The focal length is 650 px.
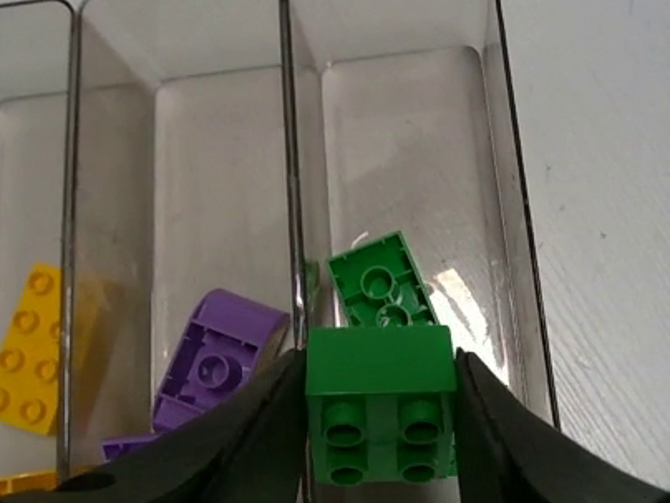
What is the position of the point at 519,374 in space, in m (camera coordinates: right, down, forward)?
(0.074, 0.049, 0.252)

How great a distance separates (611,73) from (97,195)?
0.219 m

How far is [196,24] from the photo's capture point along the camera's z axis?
276 mm

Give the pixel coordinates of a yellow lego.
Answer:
(24, 347)

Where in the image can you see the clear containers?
(508, 136)

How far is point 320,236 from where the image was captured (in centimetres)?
26.5

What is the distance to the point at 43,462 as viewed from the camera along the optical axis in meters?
0.276

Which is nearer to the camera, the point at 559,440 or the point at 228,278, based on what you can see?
the point at 559,440

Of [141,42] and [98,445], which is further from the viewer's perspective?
[141,42]

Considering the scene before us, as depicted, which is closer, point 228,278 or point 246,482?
point 246,482

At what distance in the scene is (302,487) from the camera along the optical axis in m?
0.198

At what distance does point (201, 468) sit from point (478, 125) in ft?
0.762

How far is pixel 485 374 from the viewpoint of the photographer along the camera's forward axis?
0.415ft

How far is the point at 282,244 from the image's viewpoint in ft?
0.935

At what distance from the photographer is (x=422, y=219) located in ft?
0.907

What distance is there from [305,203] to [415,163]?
75 millimetres

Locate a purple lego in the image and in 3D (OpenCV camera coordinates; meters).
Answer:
[218,361], at (-0.045, 0.043, 0.255)

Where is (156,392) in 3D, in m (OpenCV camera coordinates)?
(-0.067, 0.054, 0.251)

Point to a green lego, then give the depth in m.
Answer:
(382,402), 0.137 m

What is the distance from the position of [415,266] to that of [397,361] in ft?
0.362

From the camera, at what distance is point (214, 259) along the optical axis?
0.288 meters
